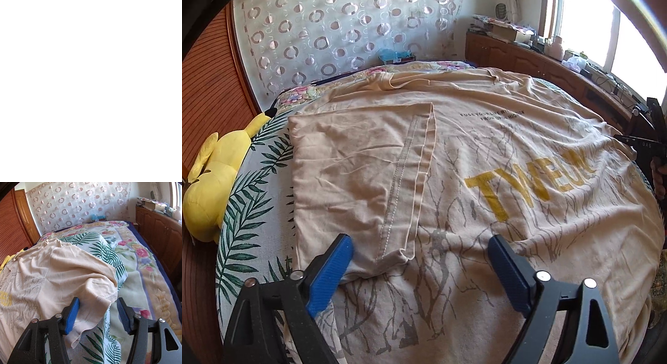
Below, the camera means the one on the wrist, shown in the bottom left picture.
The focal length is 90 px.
Judging from the image, how far is the floral blanket seen at 140,266 from the spot at 92,218?
A) 769mm
B) 1624mm
=> B) 1624mm
how far the wooden cabinet seen at 164,235 from the spot at 96,296
A) 534mm
B) 825mm
C) 1275mm
D) 1971mm
=> C) 1275mm
How much distance separates the camera from the wooden cabinet seen at 164,235?
A) 750mm
B) 1220mm
=> A) 750mm
Camera distance of the floral blanket seen at 140,266?
A) 415mm
B) 157mm
C) 96mm
D) 255mm
=> A) 415mm
Estimate the distance from the camera to the spot at 58,236.
A) 615mm
B) 347mm
C) 1928mm
D) 1088mm
=> D) 1088mm
